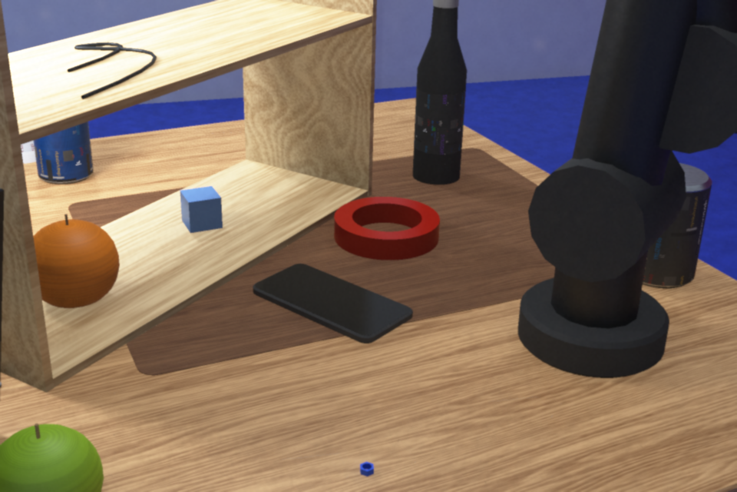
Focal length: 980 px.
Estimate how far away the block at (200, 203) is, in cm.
106.9
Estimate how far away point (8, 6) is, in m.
3.89
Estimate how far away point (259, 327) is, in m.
0.89
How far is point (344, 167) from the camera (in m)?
1.18
